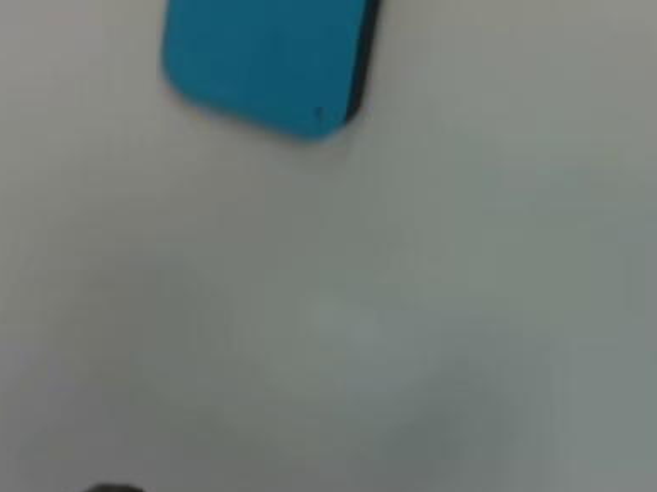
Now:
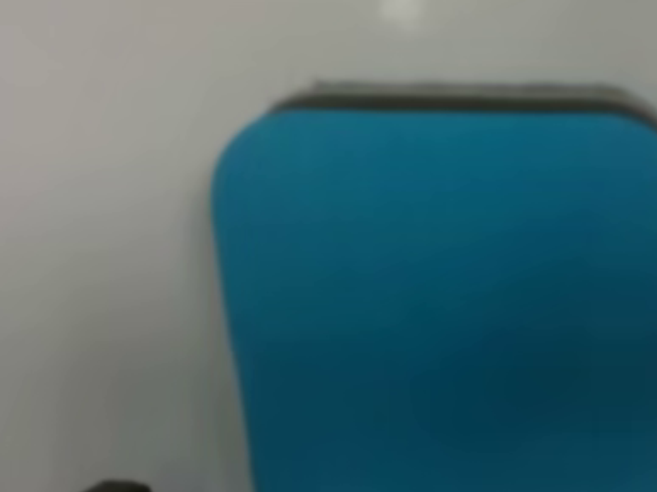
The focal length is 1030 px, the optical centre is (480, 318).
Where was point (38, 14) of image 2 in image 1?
out of view
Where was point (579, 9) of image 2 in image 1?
out of view
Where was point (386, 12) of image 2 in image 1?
out of view
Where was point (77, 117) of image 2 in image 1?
out of view
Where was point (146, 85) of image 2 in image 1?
out of view
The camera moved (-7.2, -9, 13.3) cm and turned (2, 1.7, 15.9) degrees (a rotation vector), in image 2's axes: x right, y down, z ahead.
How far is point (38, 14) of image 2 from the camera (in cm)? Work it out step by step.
Same point in image 1: out of view, so can't triangulate
Depth by eye ≈ 11.9 cm
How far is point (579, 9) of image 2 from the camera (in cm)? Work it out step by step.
Same point in image 1: out of view, so can't triangulate
Depth by eye ≈ 11.2 cm
